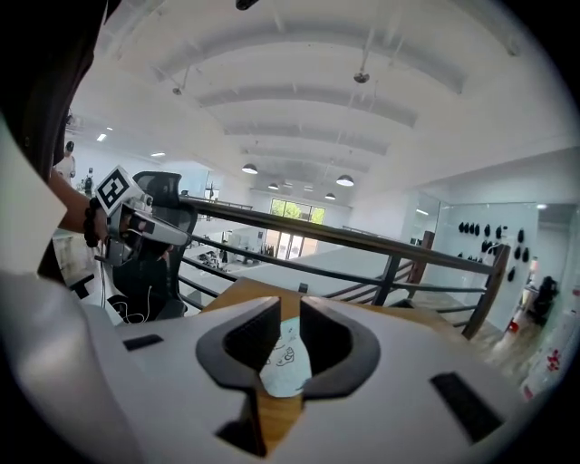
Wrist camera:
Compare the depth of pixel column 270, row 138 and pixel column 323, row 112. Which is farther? pixel column 270, row 138
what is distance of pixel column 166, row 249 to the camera around 0.22 meters
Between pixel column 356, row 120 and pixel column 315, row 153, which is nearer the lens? pixel column 356, row 120
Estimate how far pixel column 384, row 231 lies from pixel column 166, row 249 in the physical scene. around 4.51 meters
